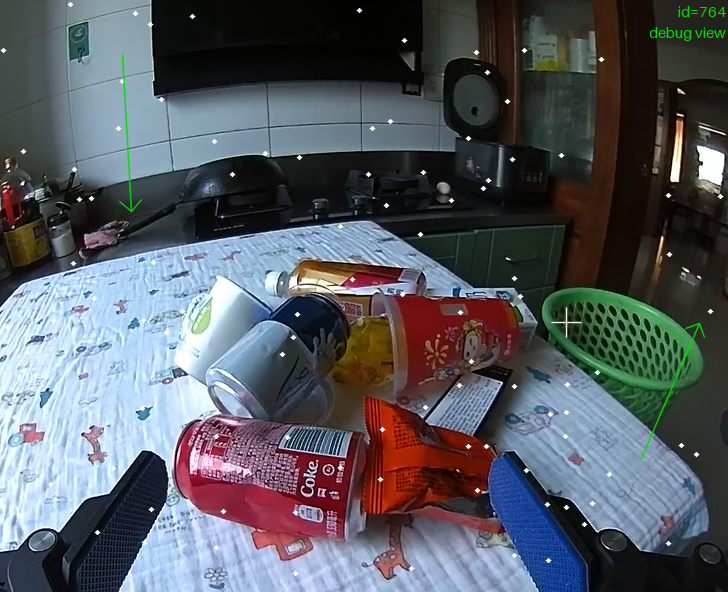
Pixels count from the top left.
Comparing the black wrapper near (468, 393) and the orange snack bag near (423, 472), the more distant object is the black wrapper.
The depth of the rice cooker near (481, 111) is 52.3 inches.
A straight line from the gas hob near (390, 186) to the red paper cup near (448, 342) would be 36.5 inches long.
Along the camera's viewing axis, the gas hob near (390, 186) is 45.4 inches out.
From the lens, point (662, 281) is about 111.9 inches away.
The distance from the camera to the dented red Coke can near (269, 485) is 7.2 inches.
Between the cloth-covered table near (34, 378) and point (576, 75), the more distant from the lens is point (576, 75).
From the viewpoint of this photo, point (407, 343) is 11.5 inches away.
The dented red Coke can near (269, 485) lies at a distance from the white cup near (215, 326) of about 6.3 inches.
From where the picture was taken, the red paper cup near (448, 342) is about 11.8 inches away.
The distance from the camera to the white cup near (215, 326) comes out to 12.1 inches.
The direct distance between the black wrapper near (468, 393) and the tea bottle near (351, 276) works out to 6.9 inches.
